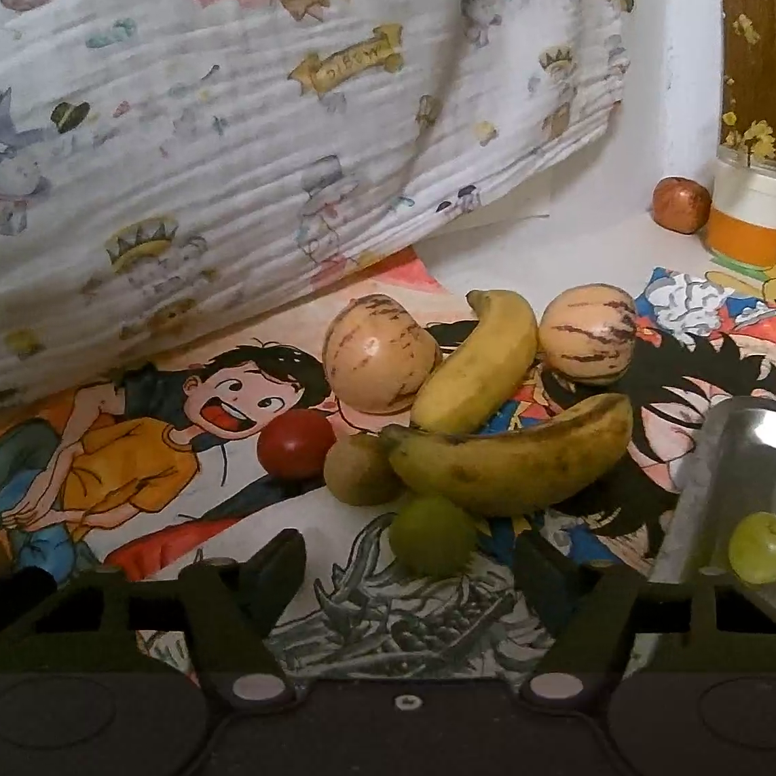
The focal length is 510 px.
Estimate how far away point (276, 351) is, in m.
0.280
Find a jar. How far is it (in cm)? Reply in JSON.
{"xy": [751, 212], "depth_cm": 34.7}
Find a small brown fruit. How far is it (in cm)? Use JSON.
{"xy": [358, 469], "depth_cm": 17.7}
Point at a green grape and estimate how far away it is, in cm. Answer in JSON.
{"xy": [760, 548], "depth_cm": 13.7}
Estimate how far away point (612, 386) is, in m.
0.243
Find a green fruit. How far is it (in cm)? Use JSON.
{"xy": [432, 536], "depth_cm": 15.6}
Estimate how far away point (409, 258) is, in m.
0.335
